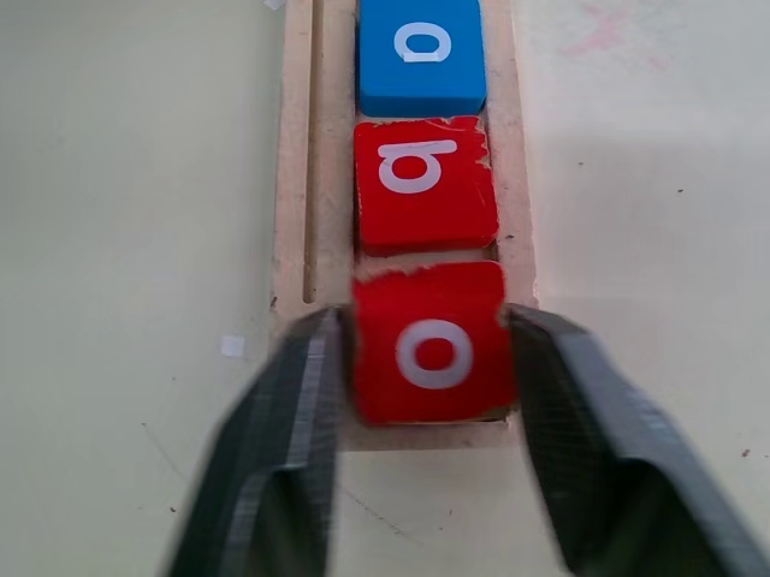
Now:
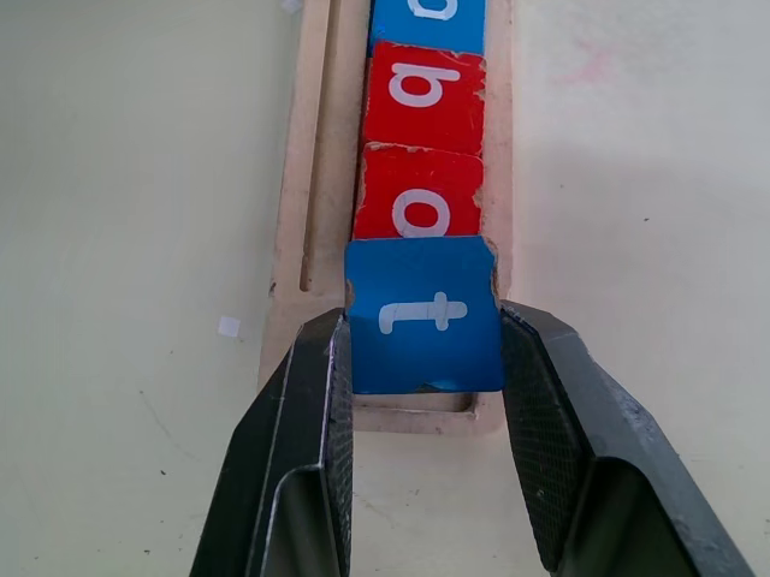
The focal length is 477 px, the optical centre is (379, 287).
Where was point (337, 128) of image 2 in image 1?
[331, 125]
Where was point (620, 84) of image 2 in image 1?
[635, 48]
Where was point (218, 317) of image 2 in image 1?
[220, 338]
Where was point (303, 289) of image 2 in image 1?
[307, 300]
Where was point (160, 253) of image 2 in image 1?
[155, 274]
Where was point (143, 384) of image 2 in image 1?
[146, 415]
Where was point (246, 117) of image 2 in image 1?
[235, 124]
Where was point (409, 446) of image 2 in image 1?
[437, 463]
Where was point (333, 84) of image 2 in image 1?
[323, 80]
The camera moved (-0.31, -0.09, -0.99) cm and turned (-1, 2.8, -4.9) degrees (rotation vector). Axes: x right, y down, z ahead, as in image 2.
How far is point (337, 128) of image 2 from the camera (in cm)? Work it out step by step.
Same point in image 1: (331, 125)
Lens distortion: small
With the camera's turn undone = (331, 125) rotated by (1, -2.8, 4.9) degrees = (322, 110)
Parallax in y = 110 − 128 = -18 px
Pixels from centre = 110 − 287 = -177 px
Depth = (focal length × move down − pixels from centre × move ahead) / parallax = (477 × (-0.09) − (-177) × (-0.99)) / (-18) = (-42.93 − 175.23) / (-18) = -218.16 / (-18) = 12.1 cm
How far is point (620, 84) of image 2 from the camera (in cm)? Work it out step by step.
Same point in image 1: (635, 48)
Lens distortion: small
With the camera's turn undone = (635, 48) rotated by (1, -2.8, 4.9) degrees = (627, 65)
Parallax in y = 65 − 84 = -19 px
Pixels from centre = 65 − 287 = -222 px
Depth = (focal length × move down − pixels from centre × move ahead) / parallax = (477 × (-0.09) − (-222) × (-0.99)) / (-19) = (-42.93 − 219.78) / (-19) = -262.71 / (-19) = 13.8 cm
